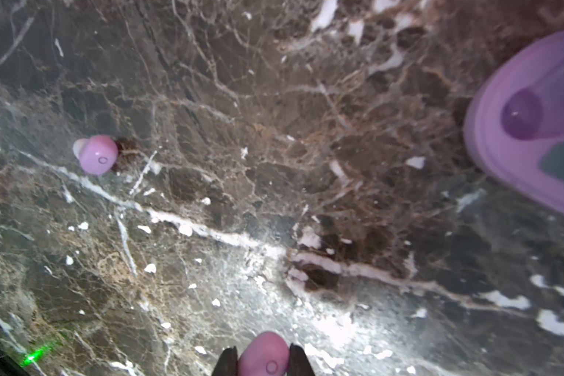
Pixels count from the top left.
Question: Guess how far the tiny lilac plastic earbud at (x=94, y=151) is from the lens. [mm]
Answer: 128

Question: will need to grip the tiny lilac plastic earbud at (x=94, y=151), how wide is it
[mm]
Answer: 20

